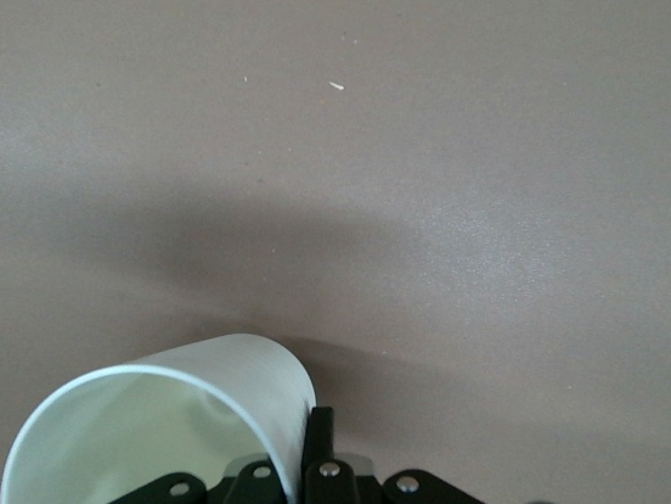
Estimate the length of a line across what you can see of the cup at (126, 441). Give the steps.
Actual size ≈ 7.6 cm
Opposite edges: (14, 442), (303, 440)
Size in pixels = √((303 − 14)² + (442 − 440)²) = 289 px
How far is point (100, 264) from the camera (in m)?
0.21
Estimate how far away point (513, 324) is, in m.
0.20
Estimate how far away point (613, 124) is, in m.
0.20
